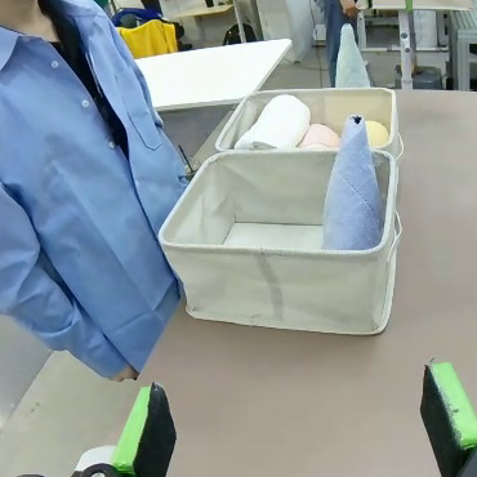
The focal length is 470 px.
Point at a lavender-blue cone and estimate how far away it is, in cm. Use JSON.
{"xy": [356, 188], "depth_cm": 57.8}
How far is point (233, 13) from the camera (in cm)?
394.7
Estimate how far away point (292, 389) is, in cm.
53.2
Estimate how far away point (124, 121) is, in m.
0.57
